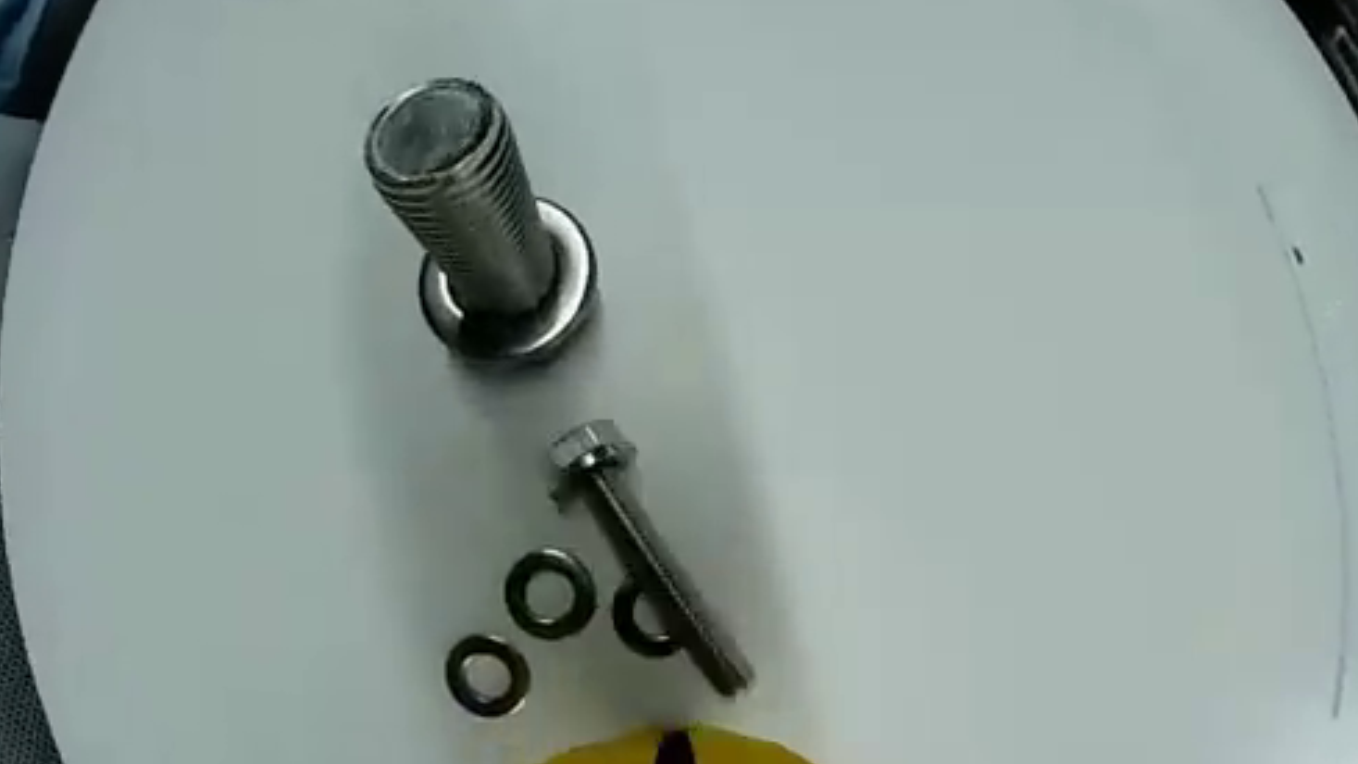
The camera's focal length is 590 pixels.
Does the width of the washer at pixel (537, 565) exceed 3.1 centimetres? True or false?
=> false
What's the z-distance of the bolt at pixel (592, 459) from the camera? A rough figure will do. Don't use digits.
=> twelve centimetres
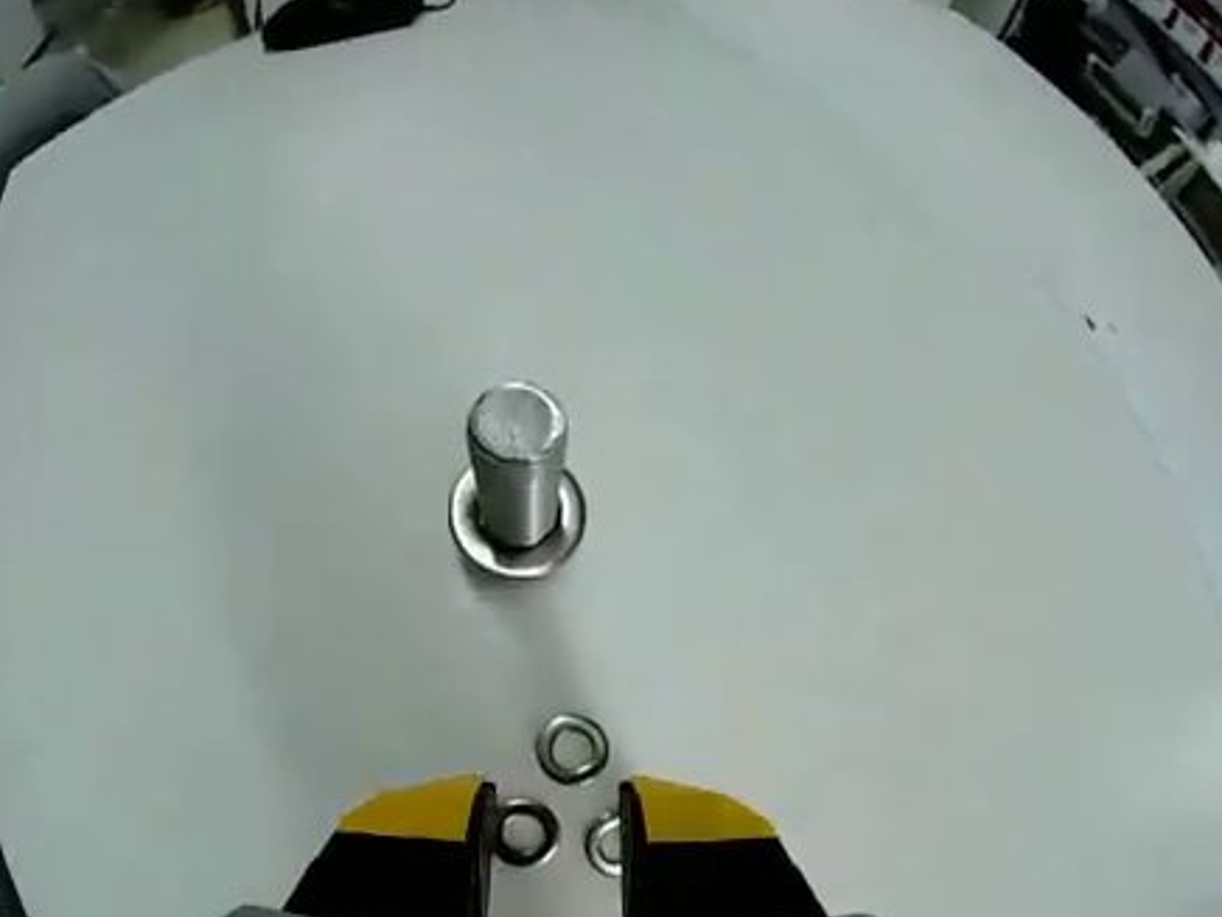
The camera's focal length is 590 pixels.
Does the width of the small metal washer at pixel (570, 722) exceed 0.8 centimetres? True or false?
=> true
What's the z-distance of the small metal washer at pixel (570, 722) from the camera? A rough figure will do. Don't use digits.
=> fifteen centimetres
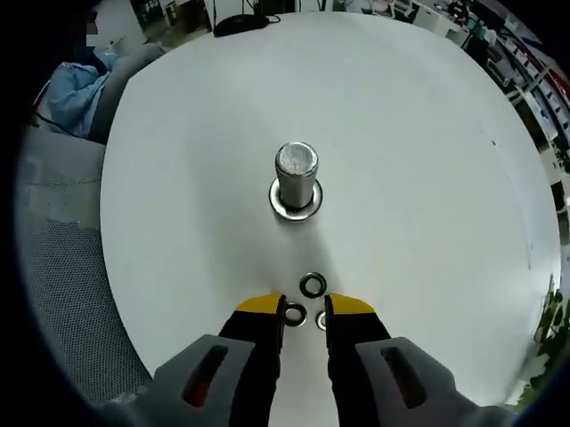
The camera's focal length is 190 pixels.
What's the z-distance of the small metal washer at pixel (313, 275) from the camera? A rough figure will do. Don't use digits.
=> thirteen centimetres
